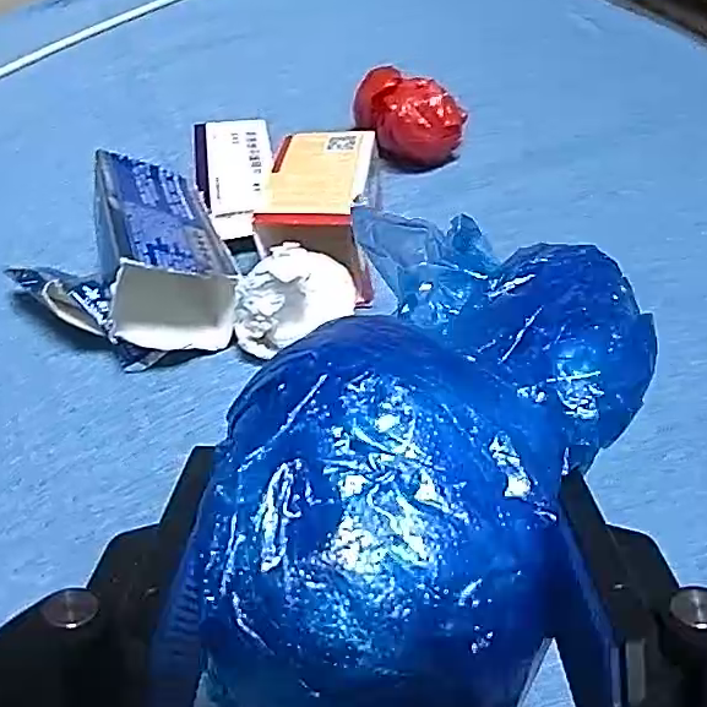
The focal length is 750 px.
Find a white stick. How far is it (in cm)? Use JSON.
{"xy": [28, 58], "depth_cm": 61.6}
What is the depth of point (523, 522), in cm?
9.6
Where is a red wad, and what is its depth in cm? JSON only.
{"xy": [409, 117], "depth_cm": 41.0}
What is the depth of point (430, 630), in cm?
8.5
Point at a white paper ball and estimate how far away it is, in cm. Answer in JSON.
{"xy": [291, 298], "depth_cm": 30.5}
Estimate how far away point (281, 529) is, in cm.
9.1
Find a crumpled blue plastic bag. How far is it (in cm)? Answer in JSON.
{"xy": [376, 537], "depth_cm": 8.9}
